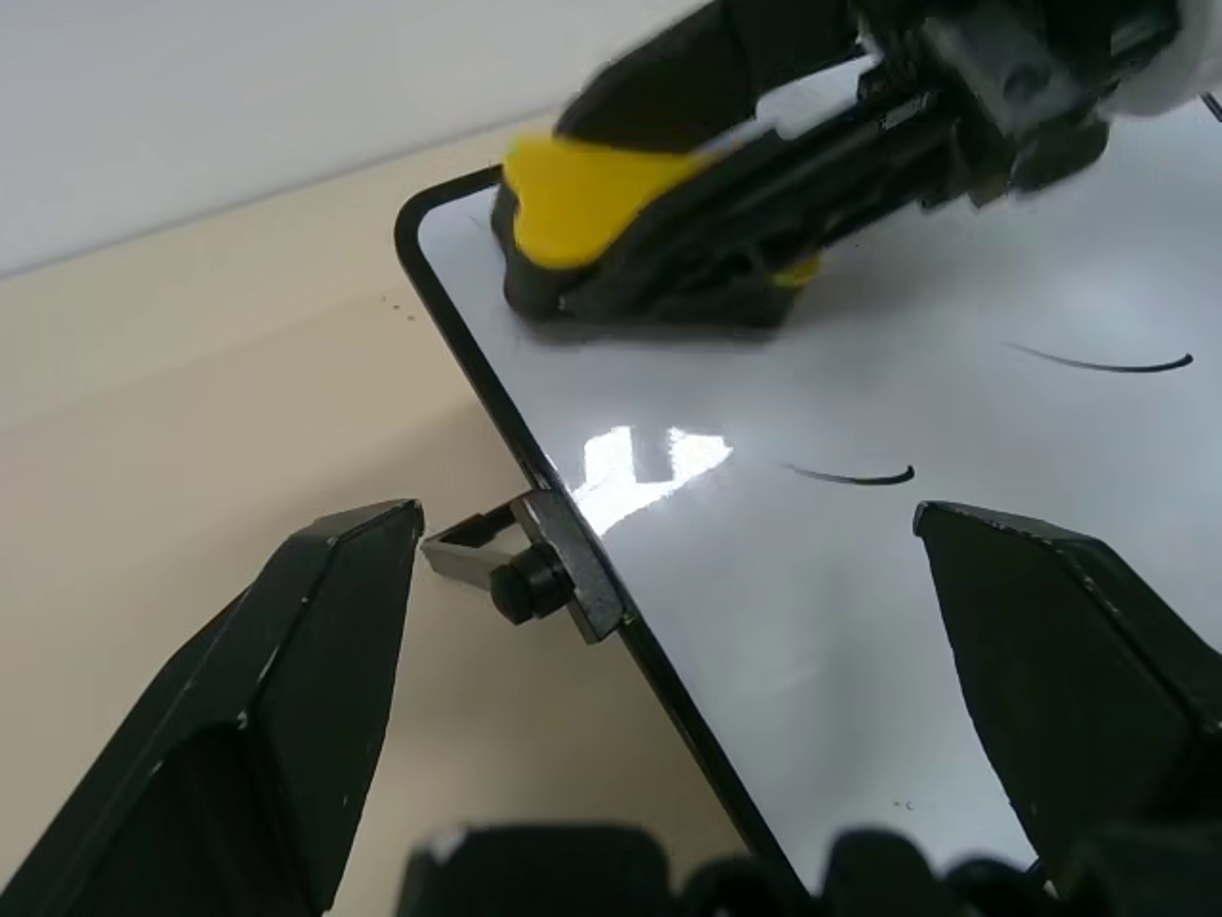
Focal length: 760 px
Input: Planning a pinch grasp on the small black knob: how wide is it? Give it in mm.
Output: 15 mm
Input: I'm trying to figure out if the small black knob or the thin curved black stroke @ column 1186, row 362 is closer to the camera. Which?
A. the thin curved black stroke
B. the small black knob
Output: B
